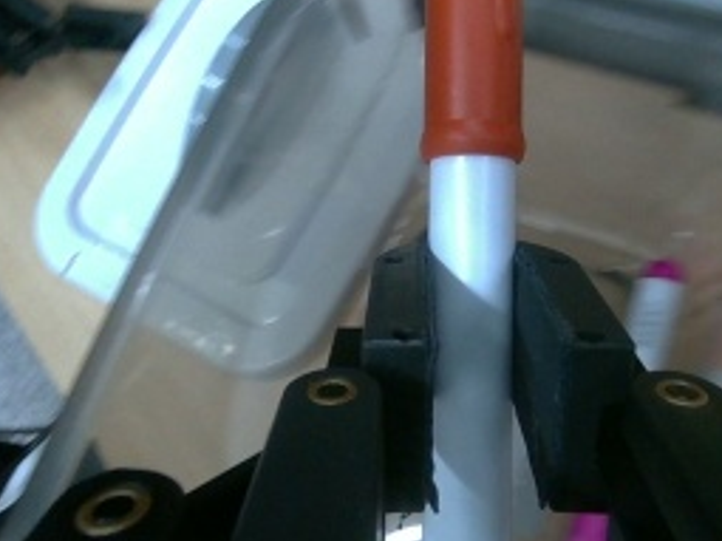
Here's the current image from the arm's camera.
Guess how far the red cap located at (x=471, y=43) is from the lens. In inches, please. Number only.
4

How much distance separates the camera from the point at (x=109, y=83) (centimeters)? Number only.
34

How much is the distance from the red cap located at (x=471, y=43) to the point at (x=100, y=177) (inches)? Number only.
11

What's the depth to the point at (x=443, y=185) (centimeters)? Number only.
10

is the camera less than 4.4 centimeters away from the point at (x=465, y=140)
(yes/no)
No

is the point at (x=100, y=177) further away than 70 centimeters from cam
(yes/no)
No

